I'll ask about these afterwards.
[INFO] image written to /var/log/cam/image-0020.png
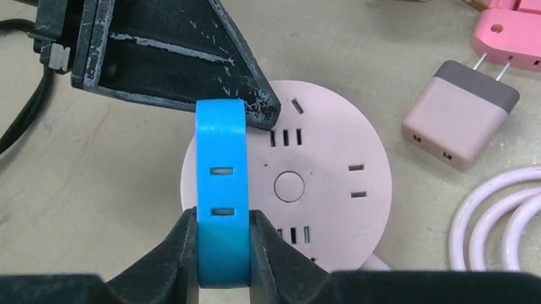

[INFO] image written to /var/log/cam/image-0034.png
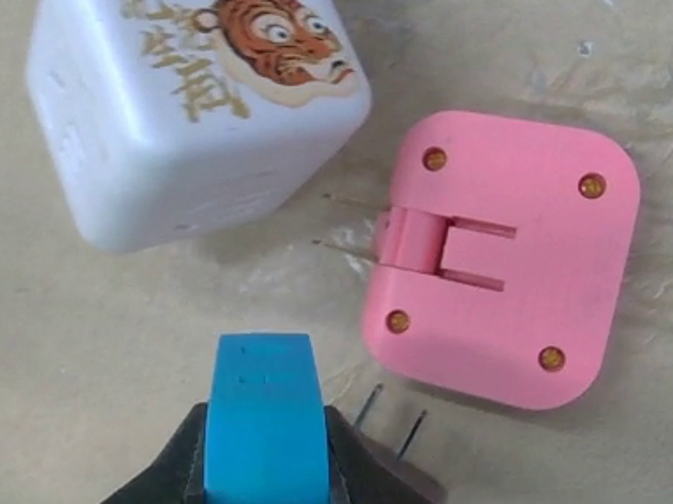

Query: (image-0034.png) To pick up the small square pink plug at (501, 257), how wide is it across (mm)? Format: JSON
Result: {"value_mm": 55}
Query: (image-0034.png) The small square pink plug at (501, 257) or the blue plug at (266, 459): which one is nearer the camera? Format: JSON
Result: {"value": "blue plug"}
